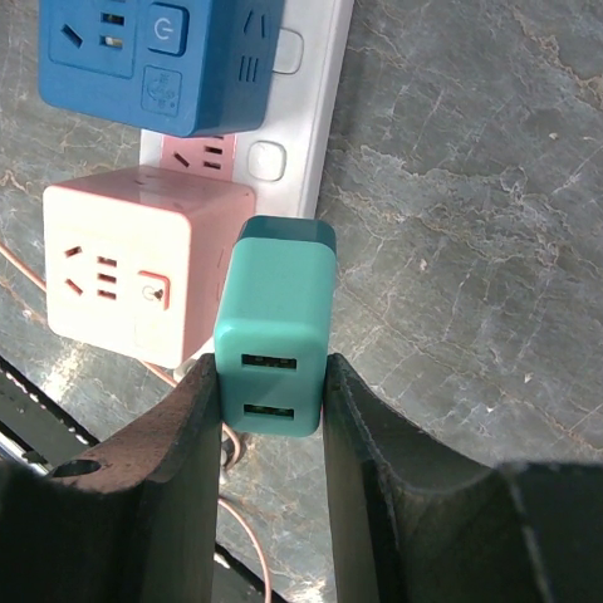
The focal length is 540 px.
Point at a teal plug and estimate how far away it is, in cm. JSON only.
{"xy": [273, 320], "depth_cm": 11.8}
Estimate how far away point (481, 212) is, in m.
0.235
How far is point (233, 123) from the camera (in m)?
0.187
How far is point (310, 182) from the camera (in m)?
0.229
